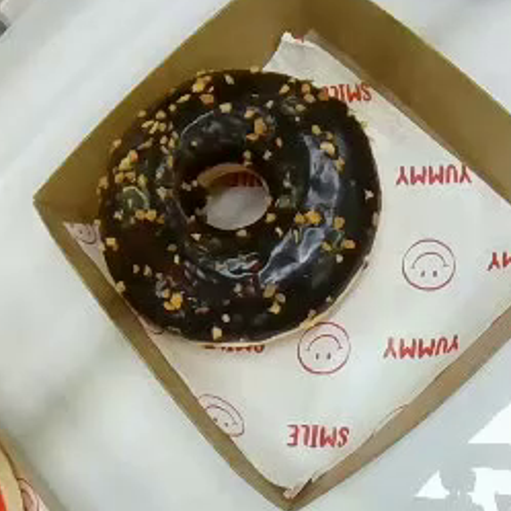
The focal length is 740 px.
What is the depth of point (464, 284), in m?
0.236
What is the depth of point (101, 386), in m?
0.262
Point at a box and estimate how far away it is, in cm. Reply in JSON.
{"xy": [300, 1], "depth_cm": 24.7}
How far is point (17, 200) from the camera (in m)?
0.283
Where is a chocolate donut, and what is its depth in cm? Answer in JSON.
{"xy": [259, 280], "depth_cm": 22.2}
